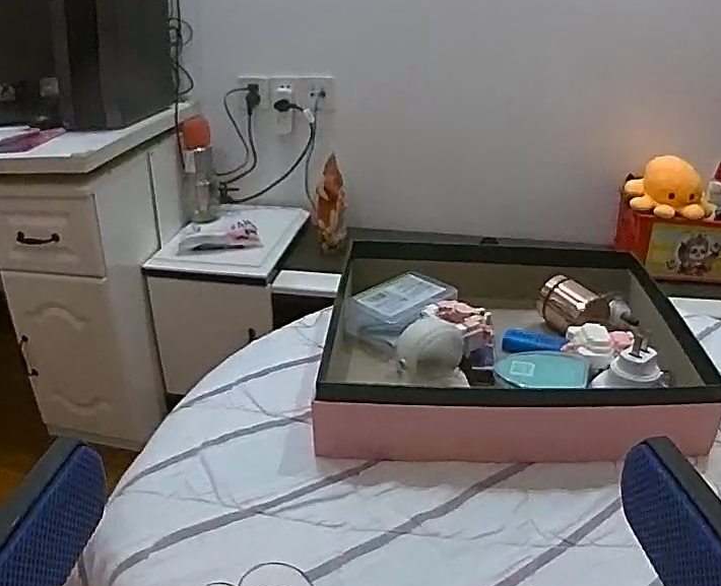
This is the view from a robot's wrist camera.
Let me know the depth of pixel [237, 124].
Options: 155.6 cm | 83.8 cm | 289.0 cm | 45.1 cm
155.6 cm
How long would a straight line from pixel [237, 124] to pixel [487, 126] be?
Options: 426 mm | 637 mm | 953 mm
637 mm
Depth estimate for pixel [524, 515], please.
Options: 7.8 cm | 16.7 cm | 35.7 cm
35.7 cm
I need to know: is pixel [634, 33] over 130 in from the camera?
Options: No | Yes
No
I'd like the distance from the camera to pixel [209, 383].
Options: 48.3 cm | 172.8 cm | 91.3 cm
48.3 cm
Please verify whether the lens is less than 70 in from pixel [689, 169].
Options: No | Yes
Yes
